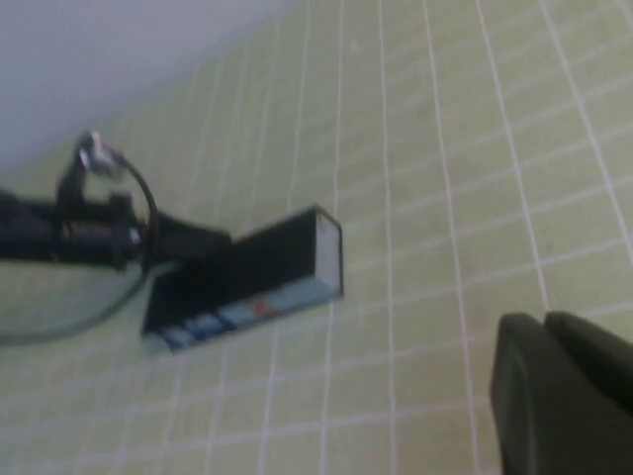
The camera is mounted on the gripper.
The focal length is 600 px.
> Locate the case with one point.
259,278
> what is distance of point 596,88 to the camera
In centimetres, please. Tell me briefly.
40.4 cm or so.
